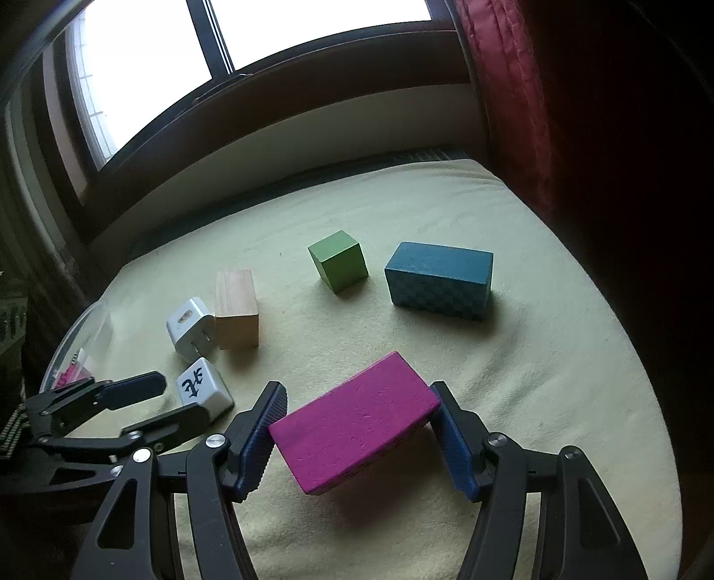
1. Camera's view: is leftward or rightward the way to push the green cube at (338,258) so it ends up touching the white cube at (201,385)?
leftward
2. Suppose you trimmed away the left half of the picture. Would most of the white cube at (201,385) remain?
no
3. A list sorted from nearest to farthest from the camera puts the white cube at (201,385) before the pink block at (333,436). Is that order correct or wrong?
wrong
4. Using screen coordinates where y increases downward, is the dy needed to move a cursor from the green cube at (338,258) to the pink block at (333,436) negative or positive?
positive
